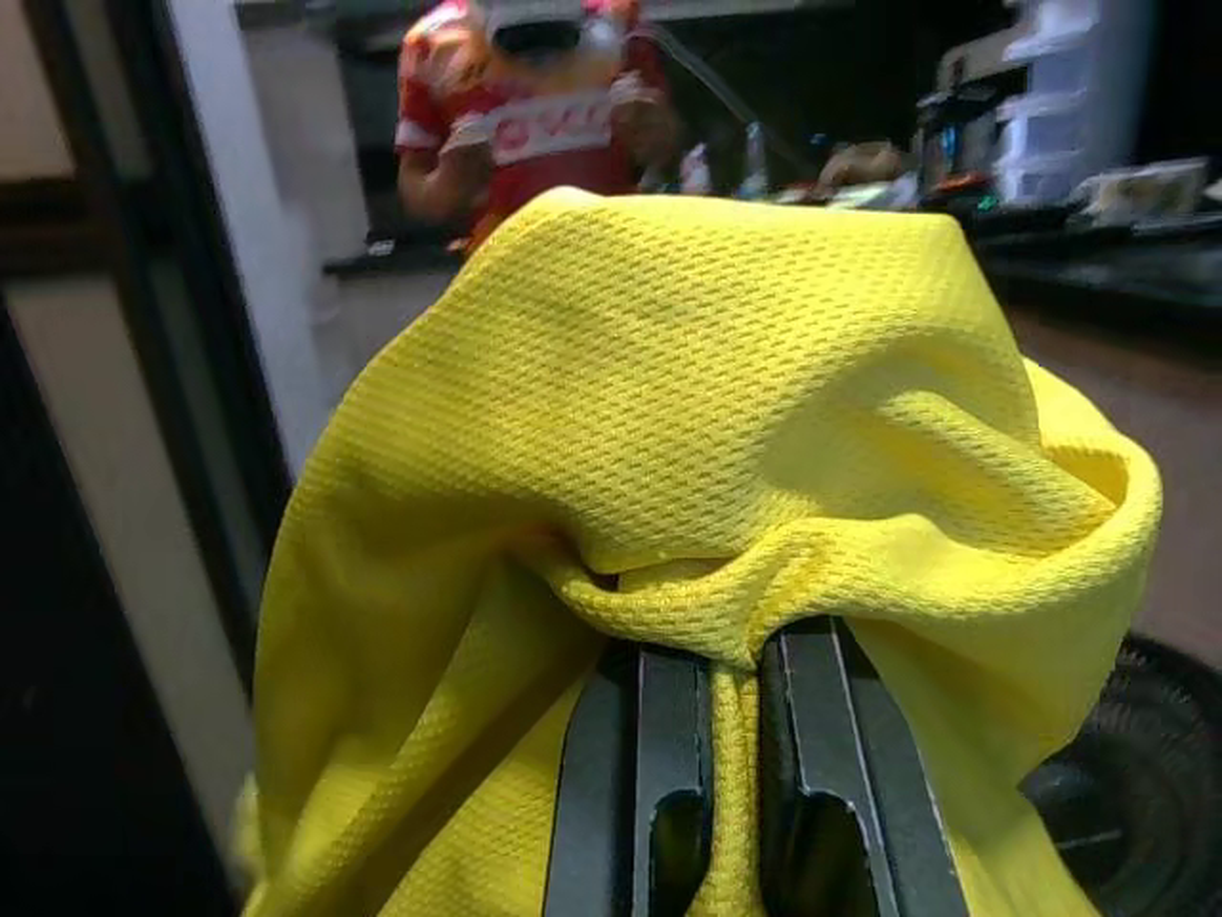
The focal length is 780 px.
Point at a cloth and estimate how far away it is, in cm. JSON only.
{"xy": [694, 425], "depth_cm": 7.9}
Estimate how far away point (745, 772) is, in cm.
7.7
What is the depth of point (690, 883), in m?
0.073
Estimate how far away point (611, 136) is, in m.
1.188
